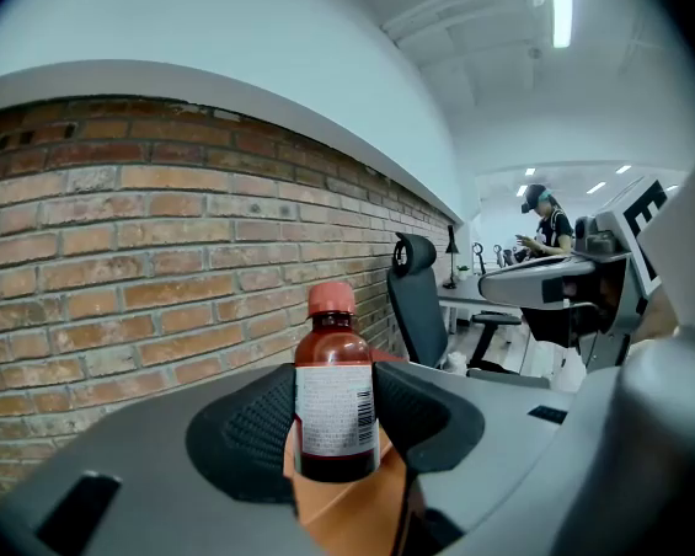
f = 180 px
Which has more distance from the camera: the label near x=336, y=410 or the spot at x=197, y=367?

The spot at x=197, y=367.

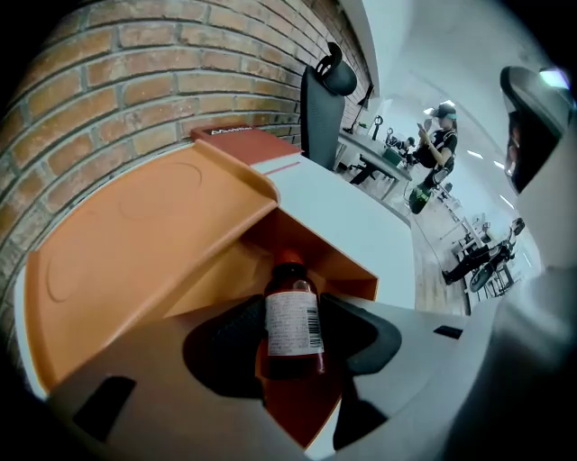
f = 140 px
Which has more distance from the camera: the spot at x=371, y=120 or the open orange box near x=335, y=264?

The spot at x=371, y=120.

